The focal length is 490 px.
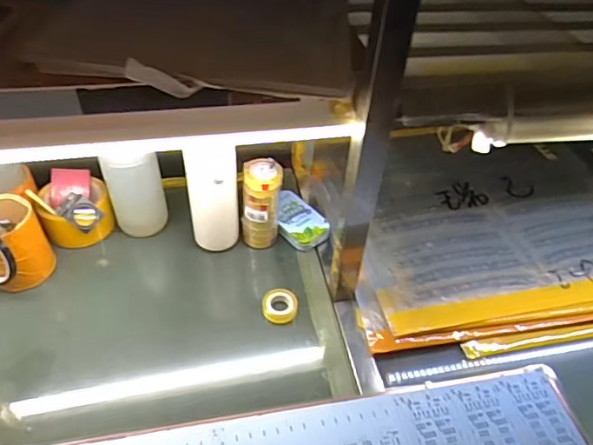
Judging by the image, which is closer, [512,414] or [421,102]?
[421,102]

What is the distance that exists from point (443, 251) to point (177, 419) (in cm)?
42.3

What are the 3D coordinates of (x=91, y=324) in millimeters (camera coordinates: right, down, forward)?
(-295, 147, 701)

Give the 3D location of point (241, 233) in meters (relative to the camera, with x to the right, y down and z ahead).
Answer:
(-0.081, 0.016, 0.724)

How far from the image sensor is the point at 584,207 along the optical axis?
0.767 meters

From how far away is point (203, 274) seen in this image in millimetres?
765

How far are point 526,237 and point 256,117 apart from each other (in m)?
0.484

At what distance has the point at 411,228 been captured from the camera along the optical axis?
75.5cm

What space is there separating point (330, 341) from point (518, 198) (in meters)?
0.394

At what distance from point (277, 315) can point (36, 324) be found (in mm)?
329

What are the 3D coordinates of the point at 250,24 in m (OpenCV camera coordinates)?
(-0.052, -0.225, 0.555)

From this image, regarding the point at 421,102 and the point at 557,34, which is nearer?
the point at 421,102

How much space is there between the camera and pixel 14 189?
0.665 metres

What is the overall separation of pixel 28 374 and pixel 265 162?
39.2cm

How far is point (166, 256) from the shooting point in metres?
0.745

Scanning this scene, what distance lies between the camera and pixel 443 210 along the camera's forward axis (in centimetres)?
78.1

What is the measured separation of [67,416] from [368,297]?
0.393 m

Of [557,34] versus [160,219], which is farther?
[160,219]

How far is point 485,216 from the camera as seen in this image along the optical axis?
2.540 feet

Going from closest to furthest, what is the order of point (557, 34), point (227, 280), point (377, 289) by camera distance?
point (557, 34) → point (377, 289) → point (227, 280)

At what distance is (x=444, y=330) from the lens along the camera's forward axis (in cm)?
63.4

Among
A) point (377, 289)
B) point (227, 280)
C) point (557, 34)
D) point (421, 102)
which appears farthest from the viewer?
point (227, 280)

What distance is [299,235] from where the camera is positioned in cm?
71.8
